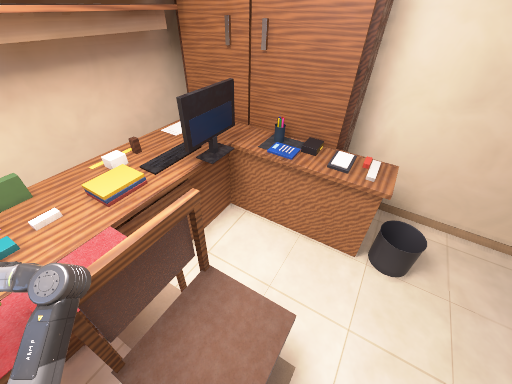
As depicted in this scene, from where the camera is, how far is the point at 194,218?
3.535 ft

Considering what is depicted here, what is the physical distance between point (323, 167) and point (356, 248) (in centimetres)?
76.3

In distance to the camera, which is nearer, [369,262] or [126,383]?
[126,383]

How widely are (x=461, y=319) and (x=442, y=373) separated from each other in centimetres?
45.6

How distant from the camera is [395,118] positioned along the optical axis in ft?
6.743

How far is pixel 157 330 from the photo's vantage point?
1.095 m

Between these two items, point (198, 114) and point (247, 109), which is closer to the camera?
point (198, 114)

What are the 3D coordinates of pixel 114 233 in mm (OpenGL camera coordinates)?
(-725, -213, -1240)

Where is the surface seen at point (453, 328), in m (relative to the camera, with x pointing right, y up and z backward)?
(1.349, -0.932, -1.652)

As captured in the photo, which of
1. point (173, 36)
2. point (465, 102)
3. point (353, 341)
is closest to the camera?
point (353, 341)

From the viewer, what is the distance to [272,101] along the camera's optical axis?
209.2 cm

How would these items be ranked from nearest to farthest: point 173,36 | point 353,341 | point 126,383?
point 126,383
point 353,341
point 173,36

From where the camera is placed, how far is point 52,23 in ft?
4.701

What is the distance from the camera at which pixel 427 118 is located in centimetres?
194.0

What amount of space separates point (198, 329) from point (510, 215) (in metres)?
2.568

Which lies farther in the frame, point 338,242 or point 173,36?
point 173,36

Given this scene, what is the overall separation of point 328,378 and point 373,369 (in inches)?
11.29

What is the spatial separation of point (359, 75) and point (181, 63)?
76.31 inches

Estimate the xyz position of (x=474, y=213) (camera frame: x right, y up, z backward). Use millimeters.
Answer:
(1926, -189, -2132)

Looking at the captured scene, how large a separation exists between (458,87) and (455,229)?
1296 mm

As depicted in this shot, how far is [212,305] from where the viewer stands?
119.1cm

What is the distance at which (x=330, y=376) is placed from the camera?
4.657ft

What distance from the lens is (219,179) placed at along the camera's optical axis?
7.260 feet
